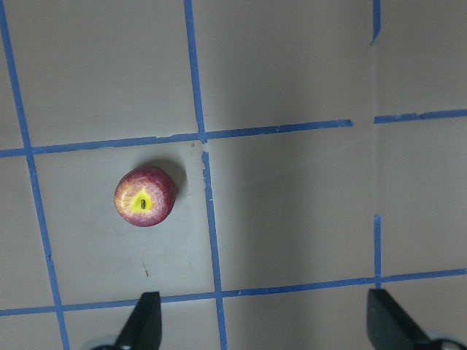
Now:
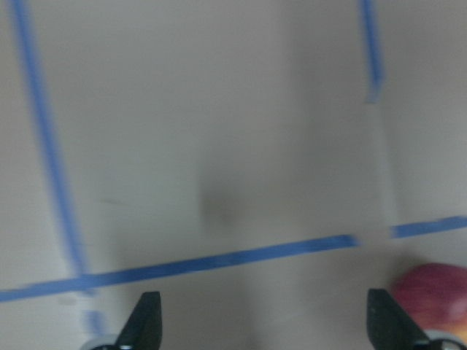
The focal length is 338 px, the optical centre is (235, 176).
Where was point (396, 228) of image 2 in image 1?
[374, 118]
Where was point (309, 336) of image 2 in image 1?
[320, 175]
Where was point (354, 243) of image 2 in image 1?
[349, 124]
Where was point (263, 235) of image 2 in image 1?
[300, 116]
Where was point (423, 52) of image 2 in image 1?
[402, 14]
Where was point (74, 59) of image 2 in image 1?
[205, 9]
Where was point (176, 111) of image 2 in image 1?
[259, 42]
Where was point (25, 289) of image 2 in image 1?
[172, 137]
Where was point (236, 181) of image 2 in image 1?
[288, 85]
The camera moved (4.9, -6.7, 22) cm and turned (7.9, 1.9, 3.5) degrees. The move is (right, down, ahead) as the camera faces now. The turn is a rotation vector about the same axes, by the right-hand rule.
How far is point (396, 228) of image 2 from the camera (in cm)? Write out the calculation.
Match in image 1: (374, 118)
Lens distortion: small
Corrected for the turn = (374, 118) rotated by (-7.9, -1.9, -3.5) degrees = (357, 158)
Shift in y = 158 - 228 = -70 px
Pixels from centre = 158 - 176 = -18 px
Depth = (focal length * move down - pixels from centre * move ahead) / shift = (338 * (-6.7) - (-18) * 22) / (-70) = (-2264.6 - (-396)) / (-70) = -1868.6 / (-70) = 26.7 cm
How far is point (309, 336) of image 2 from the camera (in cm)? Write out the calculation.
Match in image 1: (320, 175)
Lens distortion: small
Corrected for the turn = (320, 175) rotated by (-7.9, -1.9, -3.5) degrees = (310, 217)
Shift in y = 217 - 336 = -119 px
Pixels from centre = 217 - 176 = 41 px
Depth = (focal length * move down - pixels from centre * move ahead) / shift = (338 * (-6.7) - 41 * 22) / (-119) = (-2264.6 - 902) / (-119) = -3166.6 / (-119) = 26.6 cm
